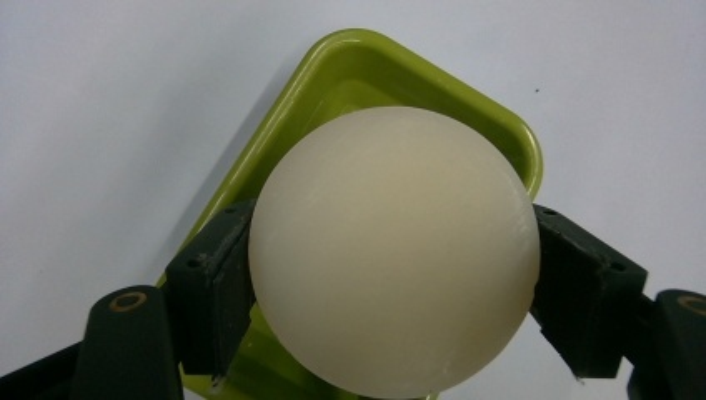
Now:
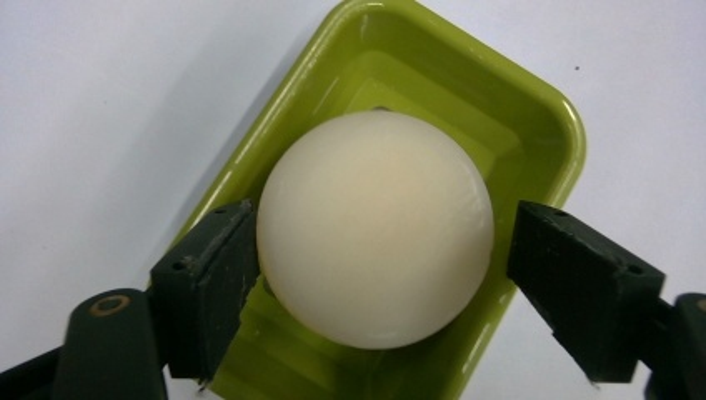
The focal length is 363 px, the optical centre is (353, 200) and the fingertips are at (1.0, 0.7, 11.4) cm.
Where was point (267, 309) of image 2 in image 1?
[259, 322]
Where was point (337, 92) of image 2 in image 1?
[320, 116]
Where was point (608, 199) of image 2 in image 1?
[569, 208]
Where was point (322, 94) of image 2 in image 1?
[307, 118]
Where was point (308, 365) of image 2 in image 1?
[299, 376]
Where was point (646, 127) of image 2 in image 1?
[600, 143]
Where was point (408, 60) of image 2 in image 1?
[384, 88]
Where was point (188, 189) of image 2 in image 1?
[187, 197]
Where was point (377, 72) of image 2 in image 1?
[355, 98]
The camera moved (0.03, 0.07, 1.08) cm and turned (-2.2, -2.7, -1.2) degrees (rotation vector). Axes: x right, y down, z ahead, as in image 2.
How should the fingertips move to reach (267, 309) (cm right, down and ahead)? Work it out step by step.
In image 1: (259, 322)
Lens distortion: small
Corrected for the turn = (259, 322) rotated by (2.2, 2.7, 1.2) degrees = (276, 304)
Parallax in x = 276 − 267 = 9 px, too small to triangulate
Depth ≈ 12.8 cm
Right of the camera = (x − centre x) × depth ÷ focal length = (267 − 353) × 12.8 ÷ 363 = -3.0 cm
Down from the camera = (y − centre y) × depth ÷ focal length = (309 − 200) × 12.8 ÷ 363 = 3.8 cm
From the fingertips = (right, down, depth) − fingertips = (-3.0, 3.8, 12.8) − (1.0, 0.7, 11.4) = (-4.0, 3.1, 1.4) cm
If I closed now, would that point be between the fingertips? no
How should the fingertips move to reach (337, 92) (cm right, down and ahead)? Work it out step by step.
In image 1: (320, 116)
Lens distortion: small
Corrected for the turn = (320, 116) rotated by (2.2, 2.7, 1.2) degrees = (339, 101)
Parallax in y = 101 − 92 = 9 px, too small to triangulate
Depth ≈ 13.0 cm
Right of the camera = (x − centre x) × depth ÷ focal length = (337 − 353) × 13.0 ÷ 363 = -0.6 cm
Down from the camera = (y − centre y) × depth ÷ focal length = (92 − 200) × 13.0 ÷ 363 = -3.9 cm
From the fingertips = (right, down, depth) − fingertips = (-0.6, -3.9, 13.0) − (1.0, 0.7, 11.4) = (-1.6, -4.6, 1.6) cm
If I closed now, would that point be between the fingertips? no
